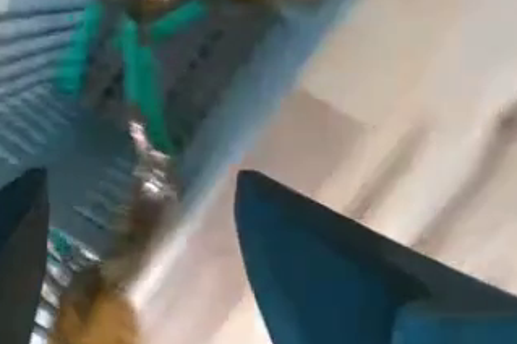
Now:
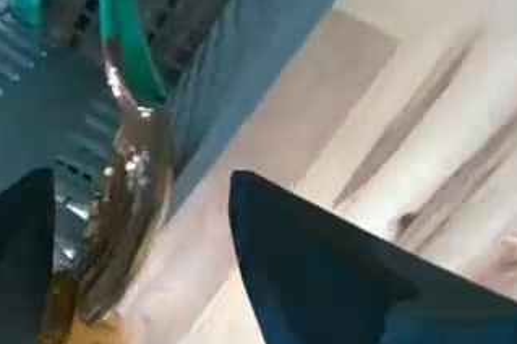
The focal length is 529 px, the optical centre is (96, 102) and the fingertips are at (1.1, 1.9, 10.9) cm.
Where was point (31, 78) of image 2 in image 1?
[67, 132]
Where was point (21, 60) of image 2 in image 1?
[59, 118]
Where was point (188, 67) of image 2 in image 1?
[191, 134]
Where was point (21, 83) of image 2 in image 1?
[59, 135]
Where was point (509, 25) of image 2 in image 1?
[450, 119]
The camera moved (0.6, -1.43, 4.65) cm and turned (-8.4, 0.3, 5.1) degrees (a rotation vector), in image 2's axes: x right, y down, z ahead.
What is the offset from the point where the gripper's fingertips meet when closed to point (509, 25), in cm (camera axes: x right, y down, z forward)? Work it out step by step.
Same point in image 1: (450, 119)
Lens distortion: small
Corrected for the turn = (450, 119) rotated by (8.4, -0.3, -5.1) degrees = (446, 10)
Disparity in x = 446 - 509 = -63 px
Pixels from centre = 446 - 96 = 350 px
Depth = (focal length * move right - pixels from centre * move ahead) / disparity = (529 * 0.6 - 350 * 4.65) / (-63) = (317.4 - 1627.5) / (-63) = -1310.1 / (-63) = 20.8 cm
Right of the camera ~ 16.5 cm
Down from the camera ~ -3.1 cm
Offset = (right, down, depth) - fingertips = (16.5, -3.1, 20.8) - (1.1, 1.9, 10.9) = (15.4, -5.0, 9.9) cm
Would the fingertips close on that exact spot? no
